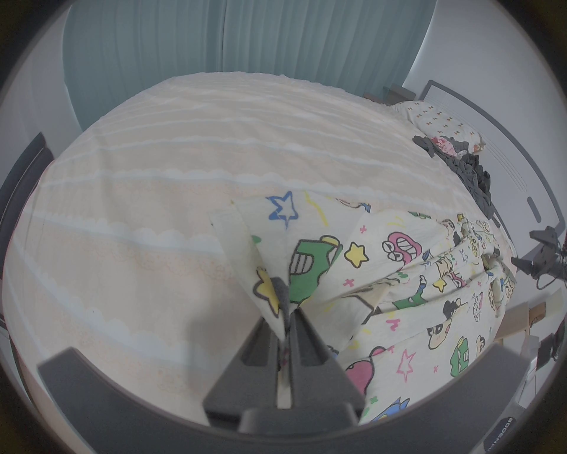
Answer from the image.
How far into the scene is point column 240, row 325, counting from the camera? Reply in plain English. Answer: The depth of point column 240, row 325 is 8.3 centimeters.
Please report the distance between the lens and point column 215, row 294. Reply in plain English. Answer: In camera coordinates, point column 215, row 294 has a depth of 9.1 centimeters.
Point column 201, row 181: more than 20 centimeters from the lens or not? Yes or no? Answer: No
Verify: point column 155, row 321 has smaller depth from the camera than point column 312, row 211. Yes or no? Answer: Yes
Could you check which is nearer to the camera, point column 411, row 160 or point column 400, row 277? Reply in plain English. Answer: Measured from the camera, the closer of point column 411, row 160 and point column 400, row 277 is point column 400, row 277.
